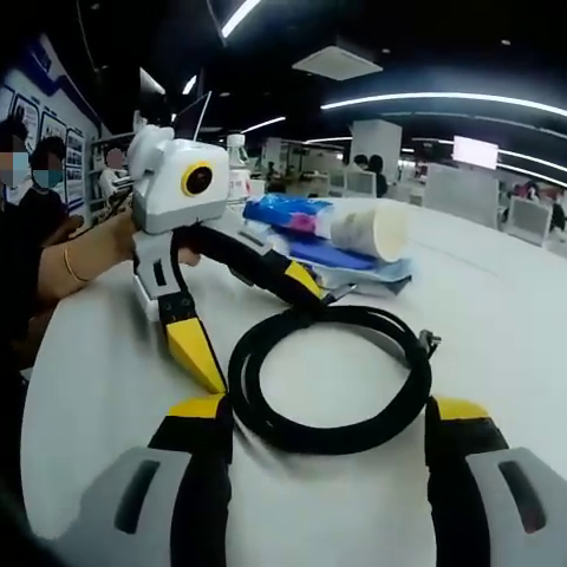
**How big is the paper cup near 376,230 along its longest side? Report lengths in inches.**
3.5

